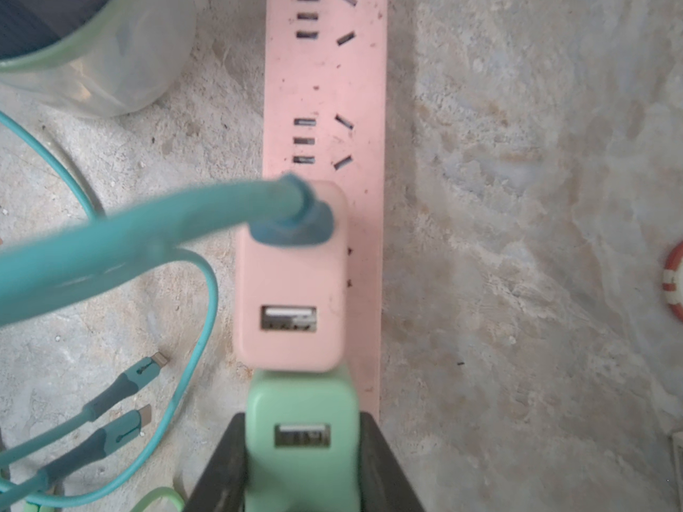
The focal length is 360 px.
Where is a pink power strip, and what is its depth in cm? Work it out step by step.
Location: (324, 113)
Edges: (263, 150), (384, 152)
Apparent size = sqrt((384 - 263)**2 + (152 - 150)**2) = 121 px
Actual size ~ 4.5 cm
Depth = focal length * actual size / apparent size = 360 * 4.5 / 121 = 13.4 cm
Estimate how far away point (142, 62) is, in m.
0.125
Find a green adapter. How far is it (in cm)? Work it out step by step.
Location: (303, 410)
Edges: (246, 444), (358, 444)
Apparent size = 358 - 246 = 112 px
Actual size ~ 2.5 cm
Depth = focal length * actual size / apparent size = 360 * 2.5 / 112 = 8.0 cm
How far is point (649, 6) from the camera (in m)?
0.165
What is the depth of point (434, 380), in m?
0.159
